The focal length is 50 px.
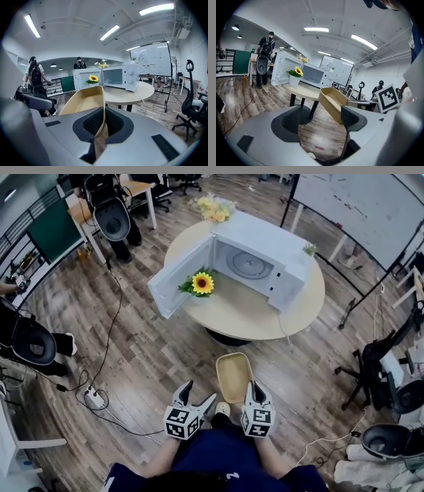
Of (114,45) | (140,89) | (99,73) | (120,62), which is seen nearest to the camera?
(140,89)

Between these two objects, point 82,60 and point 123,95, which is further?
point 82,60

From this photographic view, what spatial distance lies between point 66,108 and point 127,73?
0.469 m

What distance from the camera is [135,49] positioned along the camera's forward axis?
1278 millimetres

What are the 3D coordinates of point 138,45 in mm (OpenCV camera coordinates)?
(3028, -3356, 3190)

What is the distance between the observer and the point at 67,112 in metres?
0.116

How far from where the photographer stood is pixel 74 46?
234.5 cm

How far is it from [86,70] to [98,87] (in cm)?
39.4

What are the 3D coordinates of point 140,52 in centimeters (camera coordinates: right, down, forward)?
(110.4, -95.7, 117.0)

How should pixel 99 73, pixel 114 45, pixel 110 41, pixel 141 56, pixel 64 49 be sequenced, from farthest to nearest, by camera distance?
pixel 114 45 → pixel 110 41 → pixel 64 49 → pixel 141 56 → pixel 99 73

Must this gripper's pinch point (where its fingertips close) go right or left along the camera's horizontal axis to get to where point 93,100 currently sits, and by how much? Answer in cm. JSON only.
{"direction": "left", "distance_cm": 3.1}

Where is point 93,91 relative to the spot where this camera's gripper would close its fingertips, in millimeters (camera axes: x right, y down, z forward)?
(-37, -19, 87)

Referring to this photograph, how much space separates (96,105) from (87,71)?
44.3 cm

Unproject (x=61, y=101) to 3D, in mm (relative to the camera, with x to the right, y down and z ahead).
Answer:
(-1878, 810, 1675)

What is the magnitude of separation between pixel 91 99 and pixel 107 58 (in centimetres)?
442.2

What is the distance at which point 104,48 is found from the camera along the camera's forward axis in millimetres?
3621

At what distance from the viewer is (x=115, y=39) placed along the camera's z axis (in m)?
2.260

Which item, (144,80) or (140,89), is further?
(144,80)

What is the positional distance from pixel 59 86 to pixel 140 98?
12.460ft

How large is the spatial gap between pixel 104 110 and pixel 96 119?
0.028m

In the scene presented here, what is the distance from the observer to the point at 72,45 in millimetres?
2258

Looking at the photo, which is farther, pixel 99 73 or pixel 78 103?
pixel 99 73

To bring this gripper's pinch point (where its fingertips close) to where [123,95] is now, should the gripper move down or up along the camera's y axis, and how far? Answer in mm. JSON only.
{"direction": "down", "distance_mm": 52}

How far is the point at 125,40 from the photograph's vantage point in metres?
2.990

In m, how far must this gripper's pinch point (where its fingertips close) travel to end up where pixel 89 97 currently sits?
0.099

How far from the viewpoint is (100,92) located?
18.8 cm

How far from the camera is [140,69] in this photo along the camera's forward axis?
1320 millimetres
